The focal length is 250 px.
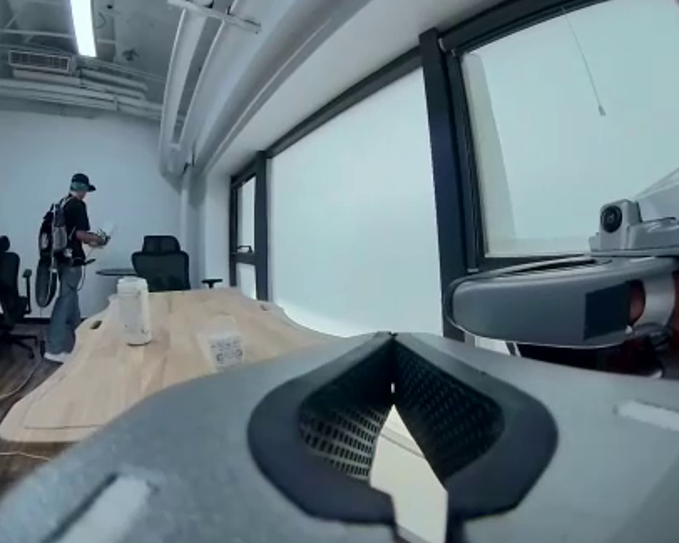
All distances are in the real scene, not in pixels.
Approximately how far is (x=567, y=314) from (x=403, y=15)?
1.003 m

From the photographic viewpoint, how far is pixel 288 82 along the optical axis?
98.9 centimetres

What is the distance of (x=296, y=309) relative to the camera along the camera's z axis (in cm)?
177.9

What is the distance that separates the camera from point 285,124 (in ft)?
4.772

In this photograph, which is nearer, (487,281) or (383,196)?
(487,281)

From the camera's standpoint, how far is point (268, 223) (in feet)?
6.673

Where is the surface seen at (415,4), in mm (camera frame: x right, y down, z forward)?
(209, -850, 496)

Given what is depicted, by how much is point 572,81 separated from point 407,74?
2.198 ft

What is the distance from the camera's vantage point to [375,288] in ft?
3.755

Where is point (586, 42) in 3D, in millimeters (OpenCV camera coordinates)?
(700, -630, 308)

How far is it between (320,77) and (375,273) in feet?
3.119

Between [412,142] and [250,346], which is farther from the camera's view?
[412,142]

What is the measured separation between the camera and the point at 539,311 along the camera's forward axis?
0.083 meters

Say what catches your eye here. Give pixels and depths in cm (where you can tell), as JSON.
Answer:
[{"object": "white cylinder", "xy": [136, 309]}, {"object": "cotton swab container", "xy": [224, 351], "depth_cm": 58.8}]

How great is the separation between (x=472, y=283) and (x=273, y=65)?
1564 millimetres

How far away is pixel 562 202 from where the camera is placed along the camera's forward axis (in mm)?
513

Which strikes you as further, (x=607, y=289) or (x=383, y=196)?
(x=383, y=196)

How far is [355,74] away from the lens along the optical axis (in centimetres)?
92.5
